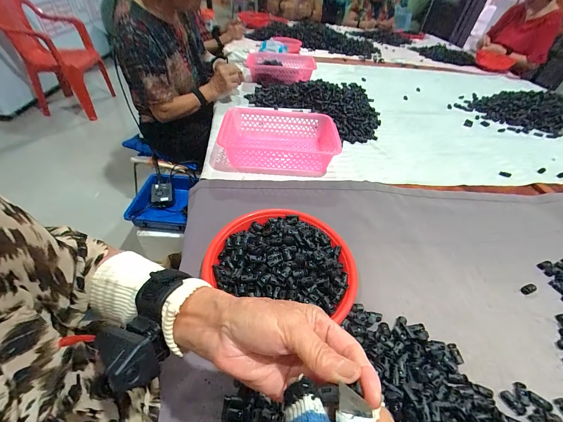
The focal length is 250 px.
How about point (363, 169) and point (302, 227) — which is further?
point (363, 169)

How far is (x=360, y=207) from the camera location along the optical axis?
0.580m

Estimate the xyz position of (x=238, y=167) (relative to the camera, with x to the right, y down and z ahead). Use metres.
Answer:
(-0.115, -0.115, 0.670)

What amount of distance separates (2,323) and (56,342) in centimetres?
5.1

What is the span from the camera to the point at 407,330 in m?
0.383

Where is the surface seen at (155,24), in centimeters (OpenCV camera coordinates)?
(-37.8, -56.0, 75.5)

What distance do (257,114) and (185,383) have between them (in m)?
0.666

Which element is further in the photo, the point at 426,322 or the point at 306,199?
the point at 306,199

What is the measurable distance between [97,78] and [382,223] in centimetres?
234.8

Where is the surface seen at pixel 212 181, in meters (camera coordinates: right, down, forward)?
(-0.167, -0.072, 0.611)

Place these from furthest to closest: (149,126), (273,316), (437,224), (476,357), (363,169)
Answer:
1. (149,126)
2. (363,169)
3. (437,224)
4. (476,357)
5. (273,316)

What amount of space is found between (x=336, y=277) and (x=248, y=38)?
72.36 inches

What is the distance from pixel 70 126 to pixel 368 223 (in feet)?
6.943

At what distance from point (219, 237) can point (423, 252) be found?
410 mm

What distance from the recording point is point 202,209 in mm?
606

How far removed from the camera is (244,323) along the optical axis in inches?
7.06

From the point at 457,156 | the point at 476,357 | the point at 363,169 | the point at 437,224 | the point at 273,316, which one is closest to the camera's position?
the point at 273,316

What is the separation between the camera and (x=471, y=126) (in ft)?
3.114

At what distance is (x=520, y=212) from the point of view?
0.629 meters

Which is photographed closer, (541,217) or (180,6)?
(541,217)

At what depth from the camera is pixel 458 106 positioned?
1081 mm

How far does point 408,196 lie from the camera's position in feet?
2.090

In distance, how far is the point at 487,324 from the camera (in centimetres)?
42.0
